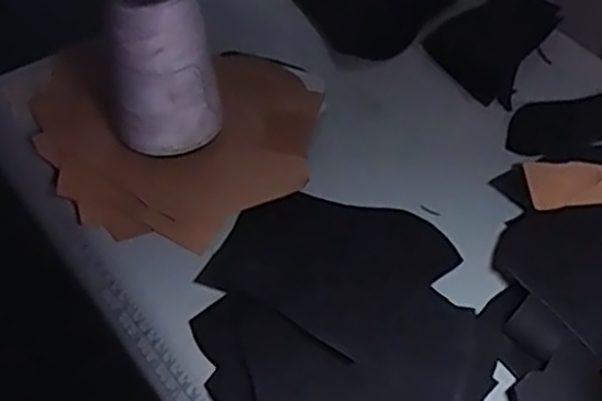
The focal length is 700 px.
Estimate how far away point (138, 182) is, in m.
0.54
